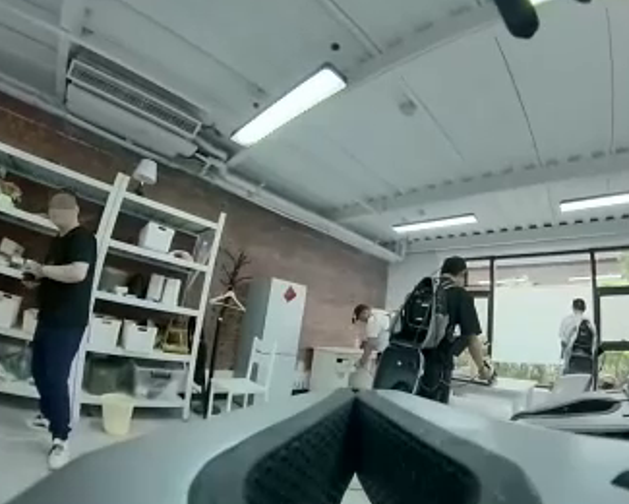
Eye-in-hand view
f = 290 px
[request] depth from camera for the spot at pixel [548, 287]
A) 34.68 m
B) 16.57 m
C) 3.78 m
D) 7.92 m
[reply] C) 3.78 m
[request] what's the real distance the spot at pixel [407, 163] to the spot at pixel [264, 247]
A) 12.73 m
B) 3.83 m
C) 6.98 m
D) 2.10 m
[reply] D) 2.10 m
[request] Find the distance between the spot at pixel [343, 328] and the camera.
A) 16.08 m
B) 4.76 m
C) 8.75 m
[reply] B) 4.76 m
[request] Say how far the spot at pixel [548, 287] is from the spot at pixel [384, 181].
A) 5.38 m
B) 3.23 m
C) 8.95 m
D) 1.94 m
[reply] B) 3.23 m
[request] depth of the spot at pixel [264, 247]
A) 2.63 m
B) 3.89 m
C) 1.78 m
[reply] B) 3.89 m
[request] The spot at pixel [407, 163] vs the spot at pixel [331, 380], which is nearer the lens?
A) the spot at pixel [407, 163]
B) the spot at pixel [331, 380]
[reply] A) the spot at pixel [407, 163]
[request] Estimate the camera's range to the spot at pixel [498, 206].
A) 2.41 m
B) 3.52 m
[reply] B) 3.52 m
